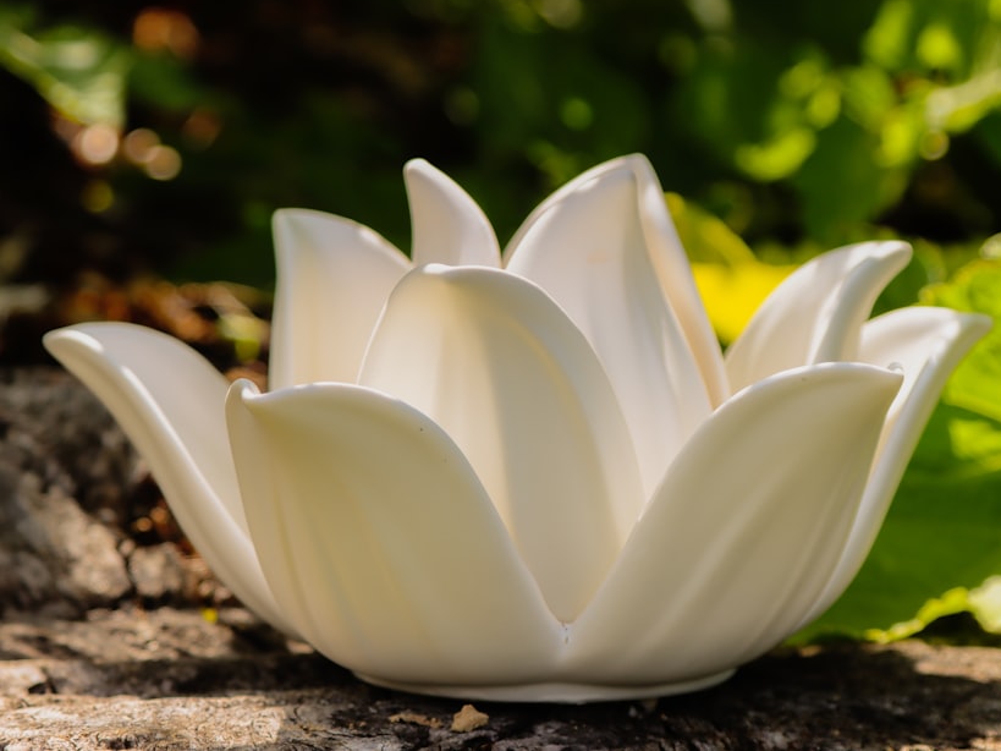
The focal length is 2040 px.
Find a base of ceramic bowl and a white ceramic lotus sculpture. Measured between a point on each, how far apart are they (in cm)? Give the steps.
Base of ceramic bowl: pixel (551, 691), depth ~ 35.0 cm
White ceramic lotus sculpture: pixel (538, 443), depth ~ 34.2 cm
Difference across the image ~ 4.3 cm
Depth difference = 35.0 - 34.2 = 0.8 cm
Distance = sqrt(difference across the image**2 + depth difference**2) = sqrt(4.3**2 + 0.8**2) = 4.4 cm
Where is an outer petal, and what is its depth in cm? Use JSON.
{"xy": [517, 416], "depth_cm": 34.1}
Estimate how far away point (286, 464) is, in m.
0.328
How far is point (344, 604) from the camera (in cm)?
34.2
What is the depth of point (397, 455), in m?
0.325
